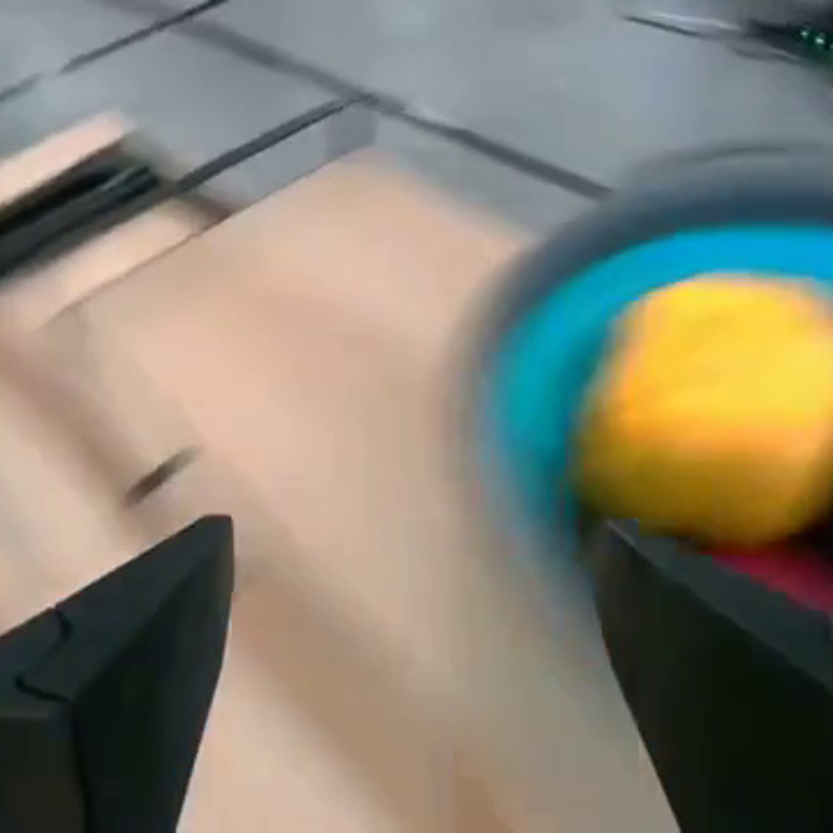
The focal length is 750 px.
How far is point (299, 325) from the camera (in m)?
0.347
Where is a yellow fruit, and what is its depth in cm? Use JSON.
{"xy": [741, 382], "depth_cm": 20.6}
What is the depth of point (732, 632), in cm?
7.3
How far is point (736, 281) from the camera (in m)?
0.230
